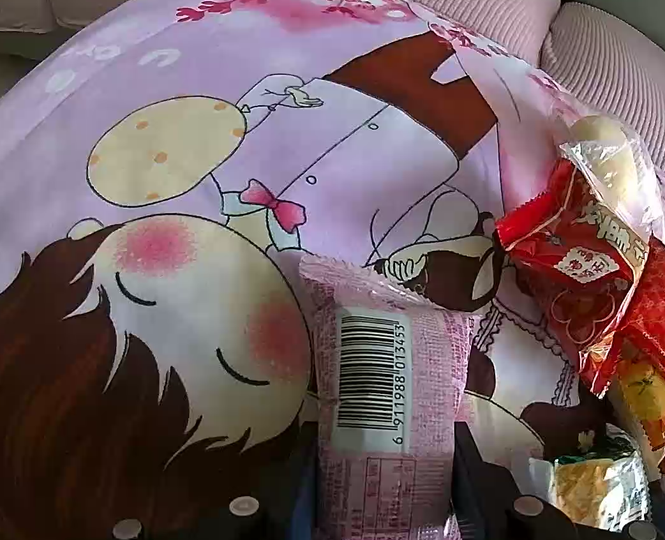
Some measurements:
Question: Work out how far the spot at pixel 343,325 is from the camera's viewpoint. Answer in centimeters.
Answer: Approximately 10.5 cm.

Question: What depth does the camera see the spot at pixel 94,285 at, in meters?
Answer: Approximately 0.122 m.

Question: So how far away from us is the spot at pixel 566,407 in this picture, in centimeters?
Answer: Approximately 13.7 cm.

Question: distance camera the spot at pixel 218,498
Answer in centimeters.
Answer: Approximately 10.5 cm.

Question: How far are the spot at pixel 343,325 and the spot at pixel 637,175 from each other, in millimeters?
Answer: Approximately 180 mm.

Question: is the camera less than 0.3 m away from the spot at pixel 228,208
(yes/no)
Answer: Yes.

